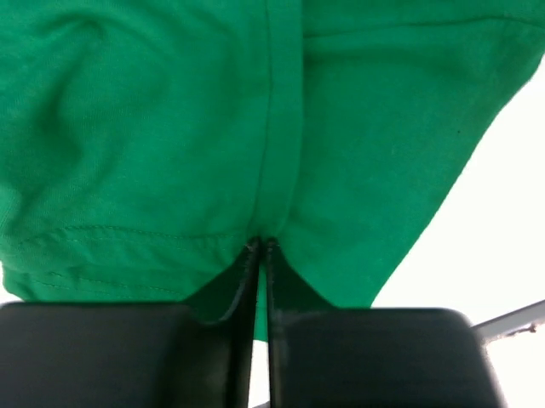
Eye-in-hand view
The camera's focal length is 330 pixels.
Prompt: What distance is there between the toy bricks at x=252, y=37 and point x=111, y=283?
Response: No toy bricks in view, so I can't say.

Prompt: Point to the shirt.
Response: x=170, y=110

